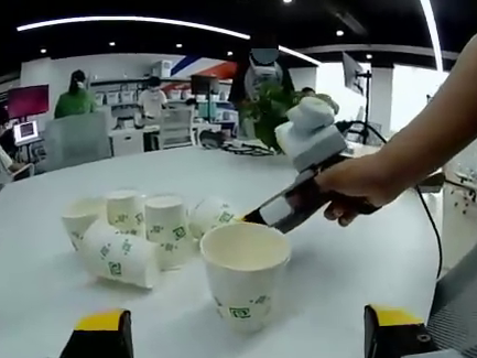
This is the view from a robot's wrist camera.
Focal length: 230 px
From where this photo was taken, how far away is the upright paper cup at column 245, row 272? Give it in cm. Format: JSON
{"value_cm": 15.5}
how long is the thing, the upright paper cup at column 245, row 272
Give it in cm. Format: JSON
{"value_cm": 8.9}
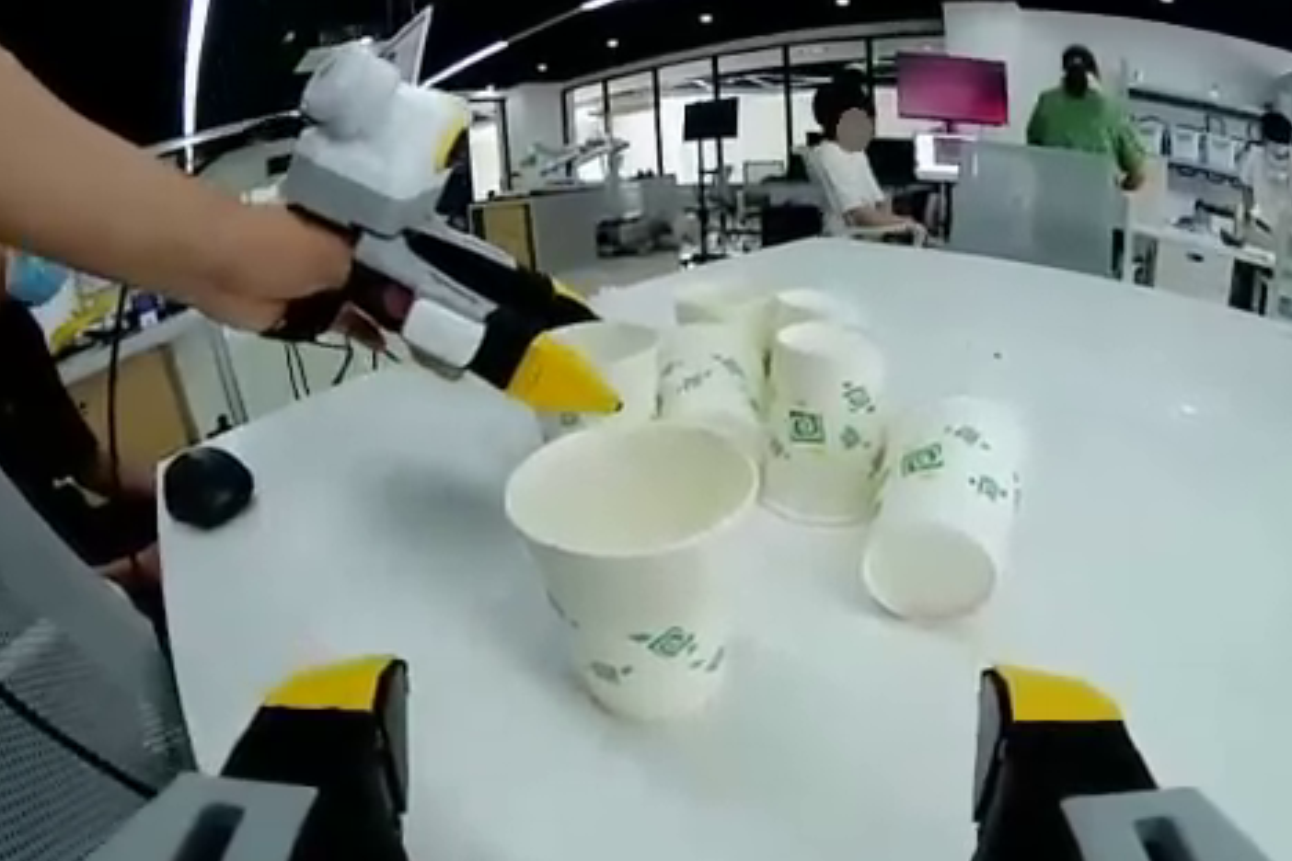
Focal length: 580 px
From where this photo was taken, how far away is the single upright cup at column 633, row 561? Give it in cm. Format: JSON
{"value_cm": 13.9}
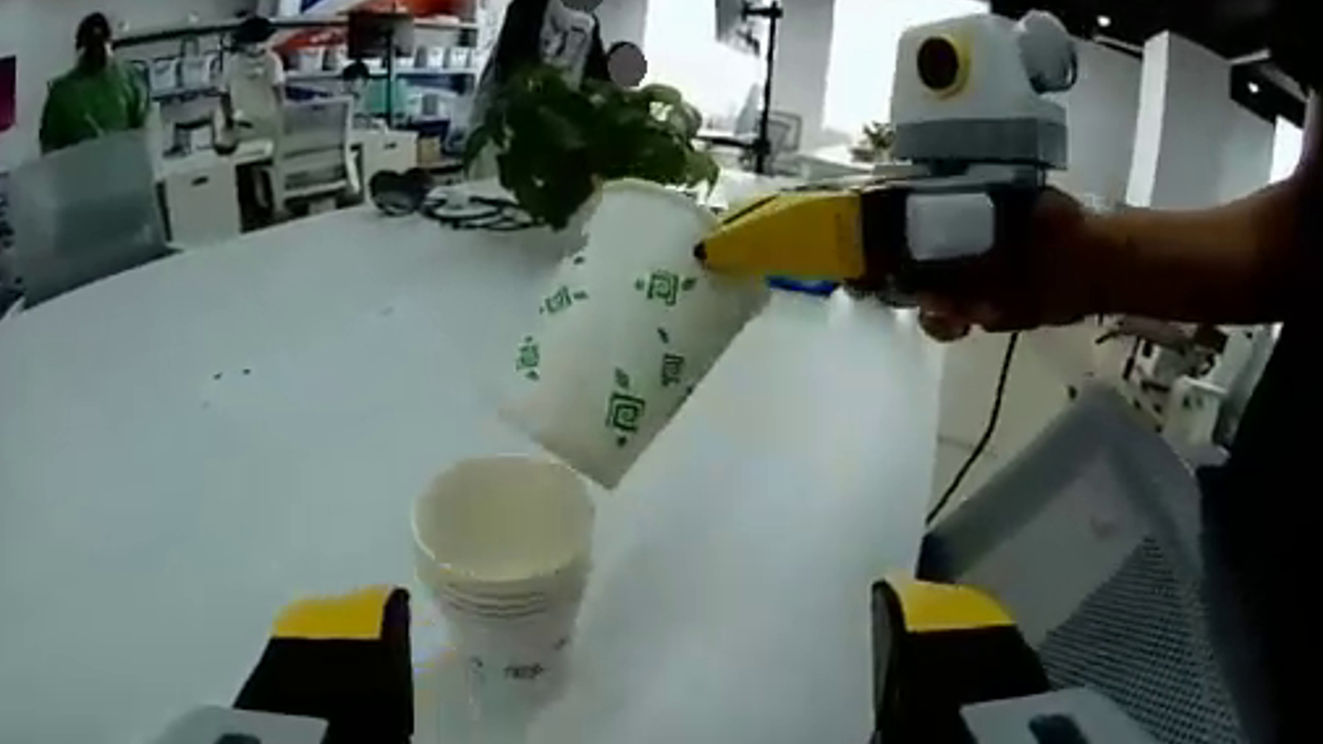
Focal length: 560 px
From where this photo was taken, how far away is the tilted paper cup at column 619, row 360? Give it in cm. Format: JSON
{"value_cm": 15.9}
